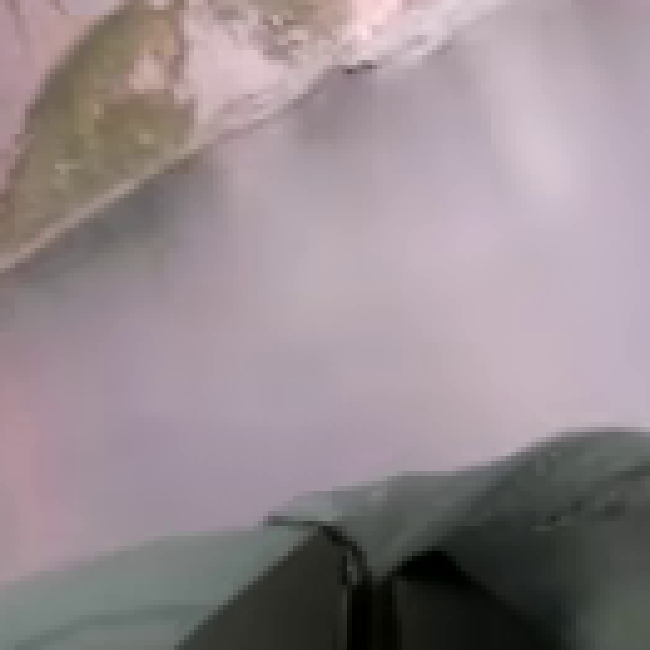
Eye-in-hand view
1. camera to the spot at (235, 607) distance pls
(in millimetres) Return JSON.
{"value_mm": 127}
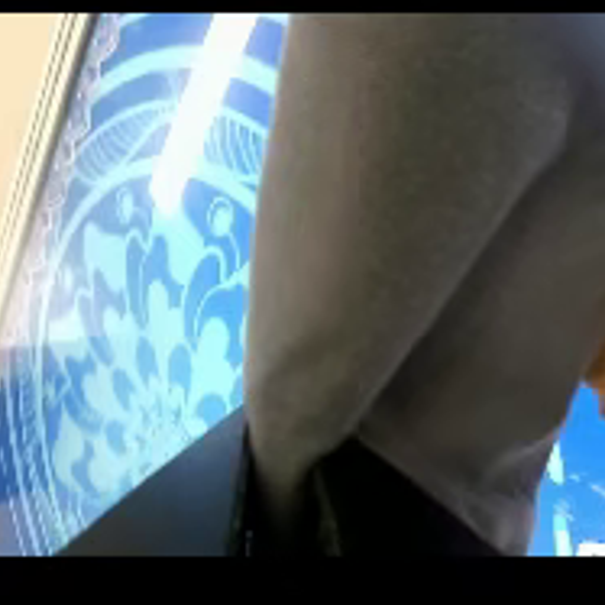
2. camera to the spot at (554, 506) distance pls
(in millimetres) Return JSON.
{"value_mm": 488}
